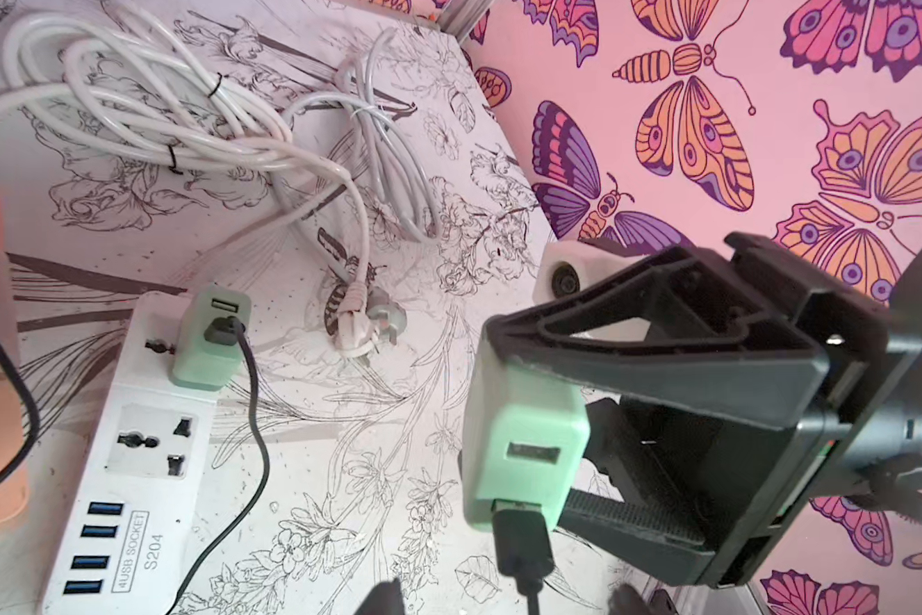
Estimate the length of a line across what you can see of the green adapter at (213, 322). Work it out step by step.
True size ≈ 5.2 cm
Edges: (202, 388), (220, 286)
Size in pixels = √((220 − 202)² + (388 − 286)²) = 104 px
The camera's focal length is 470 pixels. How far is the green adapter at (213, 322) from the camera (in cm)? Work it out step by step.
Distance = focal length × true size / size in pixels = 470 × 5.2 / 104 = 23.5 cm
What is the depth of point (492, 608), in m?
0.383
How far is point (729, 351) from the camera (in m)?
0.117
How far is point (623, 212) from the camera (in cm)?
65.6
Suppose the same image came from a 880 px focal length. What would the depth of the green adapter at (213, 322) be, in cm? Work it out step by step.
Distance = focal length × true size / size in pixels = 880 × 5.2 / 104 = 44.0 cm
